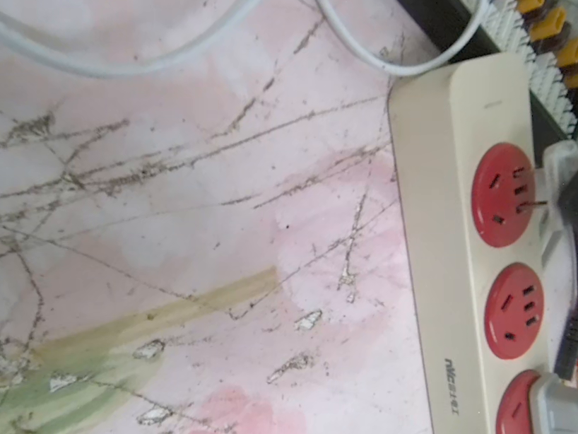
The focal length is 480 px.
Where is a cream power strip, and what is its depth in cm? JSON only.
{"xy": [459, 112], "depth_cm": 16.8}
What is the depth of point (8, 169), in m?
0.13
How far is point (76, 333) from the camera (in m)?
0.14
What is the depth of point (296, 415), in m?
0.18
